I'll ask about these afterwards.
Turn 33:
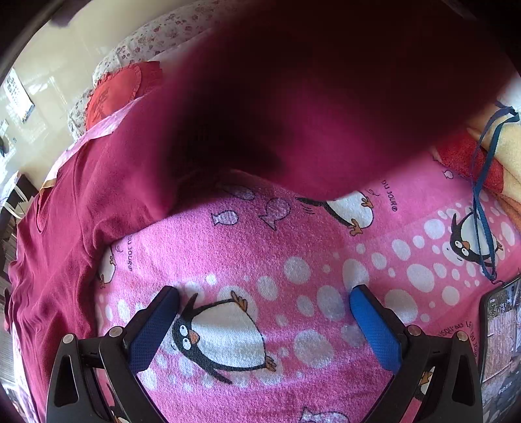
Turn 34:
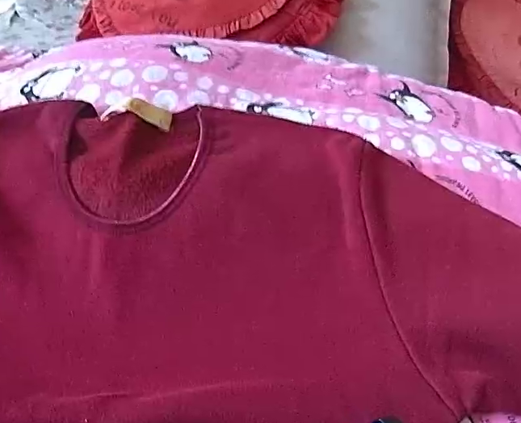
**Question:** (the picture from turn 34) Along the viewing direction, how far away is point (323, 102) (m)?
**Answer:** 0.398 m

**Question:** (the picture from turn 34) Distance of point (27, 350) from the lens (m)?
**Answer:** 0.240 m

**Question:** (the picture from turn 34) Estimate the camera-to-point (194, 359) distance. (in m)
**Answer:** 0.240 m

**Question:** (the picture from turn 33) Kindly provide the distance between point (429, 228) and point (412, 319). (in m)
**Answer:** 0.067 m

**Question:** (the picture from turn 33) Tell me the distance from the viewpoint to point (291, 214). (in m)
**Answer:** 0.111 m

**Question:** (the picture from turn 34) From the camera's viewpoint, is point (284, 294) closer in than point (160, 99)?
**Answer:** yep

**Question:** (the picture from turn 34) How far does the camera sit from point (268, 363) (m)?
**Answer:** 0.237 m

